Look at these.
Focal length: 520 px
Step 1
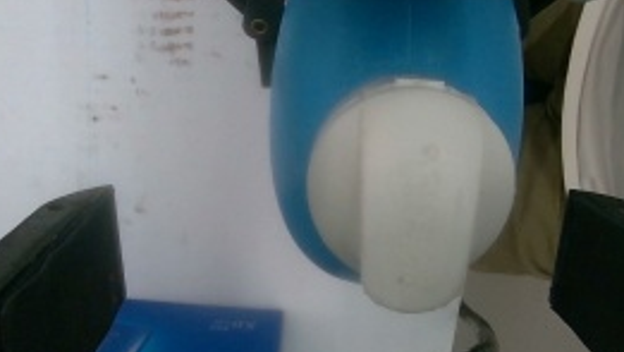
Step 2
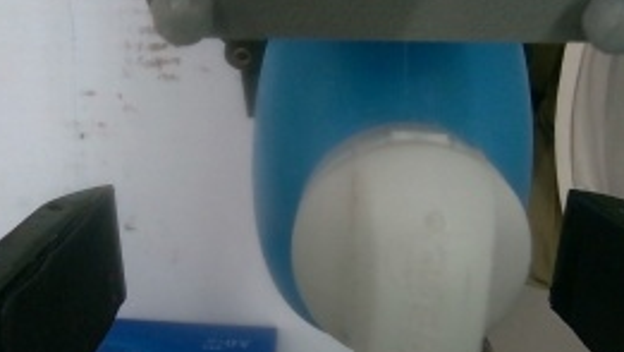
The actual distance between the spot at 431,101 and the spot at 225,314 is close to 0.364 m.
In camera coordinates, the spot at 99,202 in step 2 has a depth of 0.089 m.
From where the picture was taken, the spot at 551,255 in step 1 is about 0.499 m away.
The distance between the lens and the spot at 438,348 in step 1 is 0.427 m.
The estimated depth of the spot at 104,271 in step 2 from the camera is 0.090 m.
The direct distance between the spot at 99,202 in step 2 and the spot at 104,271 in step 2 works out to 0.012 m.
